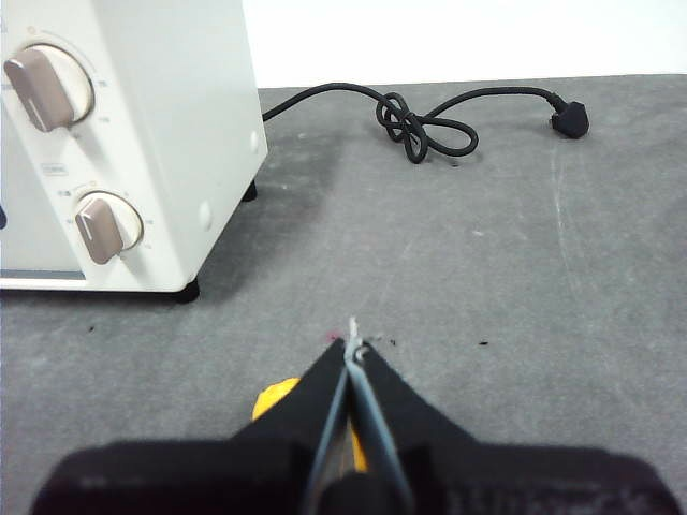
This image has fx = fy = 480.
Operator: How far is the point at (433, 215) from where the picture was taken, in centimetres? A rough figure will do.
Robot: 41 cm
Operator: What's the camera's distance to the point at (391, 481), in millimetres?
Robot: 78 mm
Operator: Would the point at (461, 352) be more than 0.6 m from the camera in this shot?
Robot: No
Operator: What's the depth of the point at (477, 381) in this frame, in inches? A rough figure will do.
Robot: 10 in
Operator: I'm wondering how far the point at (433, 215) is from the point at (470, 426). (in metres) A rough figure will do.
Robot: 0.21 m
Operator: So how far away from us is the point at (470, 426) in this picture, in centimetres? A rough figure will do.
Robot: 24 cm
